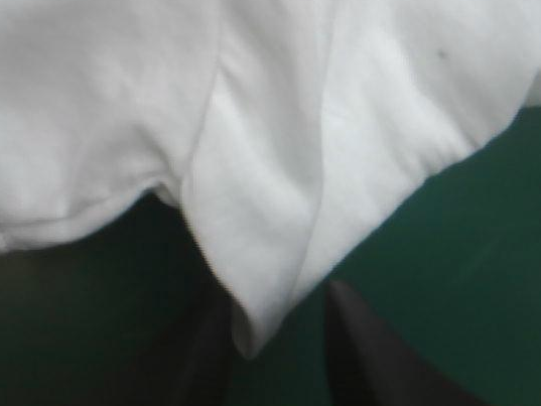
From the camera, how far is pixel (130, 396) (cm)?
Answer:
7.3 centimeters
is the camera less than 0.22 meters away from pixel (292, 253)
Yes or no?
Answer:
yes
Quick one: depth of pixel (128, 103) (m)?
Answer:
0.114 meters
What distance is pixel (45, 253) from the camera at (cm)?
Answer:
12.8 centimeters
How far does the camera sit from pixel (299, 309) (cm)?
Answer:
14.2 centimeters
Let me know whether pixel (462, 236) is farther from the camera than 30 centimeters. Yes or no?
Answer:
no
